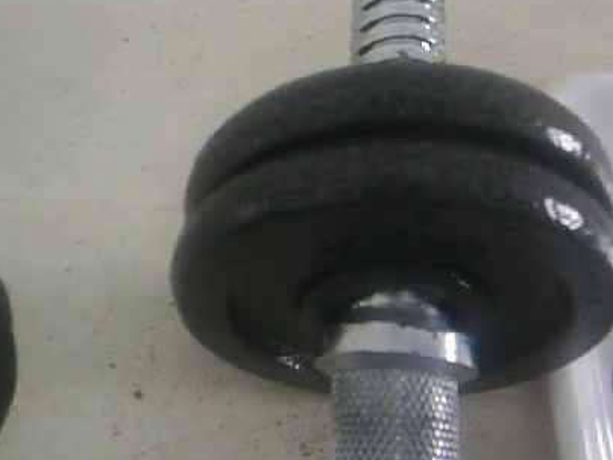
distance from camera to the surface at (160, 390)? Round it. Don't use digits.
Seven inches.
How much distance separates the camera from the surface at (560, 78)? Round it. Don't use digits.
Eight inches.
The surface at (220, 75) is how far from the surface at (560, 78)? Round it. Don't use digits.
Four inches.
Can you tell how far the surface at (185, 140) is from the camera? Round it. Don't use digits.
Eight inches.
I want the depth gap: how far behind the surface at (211, 371) is the surface at (220, 75)? Round it. Don't use digits.
One inch.
